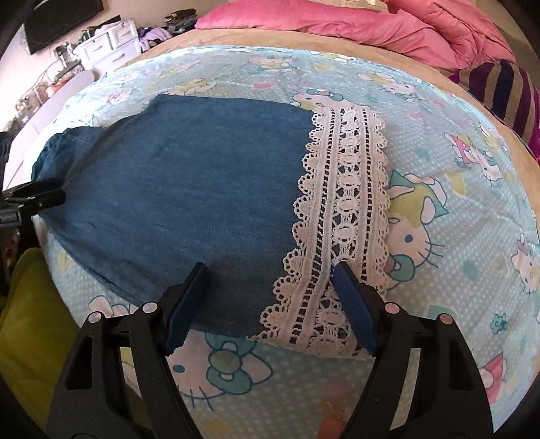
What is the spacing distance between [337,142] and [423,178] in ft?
0.29

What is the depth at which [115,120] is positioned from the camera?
0.28 metres

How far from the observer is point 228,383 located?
8.4 centimetres

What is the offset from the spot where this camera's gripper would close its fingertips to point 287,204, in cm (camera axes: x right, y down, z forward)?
(1.0, -4.3, 0.6)

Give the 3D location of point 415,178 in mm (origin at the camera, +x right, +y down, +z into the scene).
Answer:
(130, -32, 150)

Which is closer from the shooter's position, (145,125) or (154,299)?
(154,299)

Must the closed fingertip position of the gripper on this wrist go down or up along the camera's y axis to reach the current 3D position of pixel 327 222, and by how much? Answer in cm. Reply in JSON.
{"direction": "up", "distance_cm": 3.2}

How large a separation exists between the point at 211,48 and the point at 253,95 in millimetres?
406

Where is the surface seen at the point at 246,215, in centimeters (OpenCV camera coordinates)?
(-1.5, 0.0, 13.3)

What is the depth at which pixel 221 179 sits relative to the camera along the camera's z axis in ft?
0.50

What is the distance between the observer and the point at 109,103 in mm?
337

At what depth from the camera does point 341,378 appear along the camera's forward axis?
0.264ft

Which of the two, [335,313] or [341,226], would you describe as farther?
[341,226]

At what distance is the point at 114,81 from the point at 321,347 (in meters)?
0.85

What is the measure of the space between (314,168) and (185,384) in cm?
16.8

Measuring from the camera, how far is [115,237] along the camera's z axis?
5.15 inches

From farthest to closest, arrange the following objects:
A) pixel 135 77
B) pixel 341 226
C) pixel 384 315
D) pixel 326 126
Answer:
pixel 135 77
pixel 326 126
pixel 341 226
pixel 384 315

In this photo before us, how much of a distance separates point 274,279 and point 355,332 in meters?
0.05

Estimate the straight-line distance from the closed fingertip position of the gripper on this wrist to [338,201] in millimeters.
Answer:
62

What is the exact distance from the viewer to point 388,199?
0.13 metres

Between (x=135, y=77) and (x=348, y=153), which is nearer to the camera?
(x=348, y=153)

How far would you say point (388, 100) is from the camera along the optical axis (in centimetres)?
22.8

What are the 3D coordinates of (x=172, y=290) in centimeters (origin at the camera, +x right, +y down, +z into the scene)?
(-4.3, 3.4, 8.2)

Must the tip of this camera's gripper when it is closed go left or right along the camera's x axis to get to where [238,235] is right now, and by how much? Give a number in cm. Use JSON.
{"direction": "left", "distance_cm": 2.0}

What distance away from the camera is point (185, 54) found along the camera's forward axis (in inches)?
17.82

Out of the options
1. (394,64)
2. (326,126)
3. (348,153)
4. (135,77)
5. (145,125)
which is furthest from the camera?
(135,77)

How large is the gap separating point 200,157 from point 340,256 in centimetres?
13.3
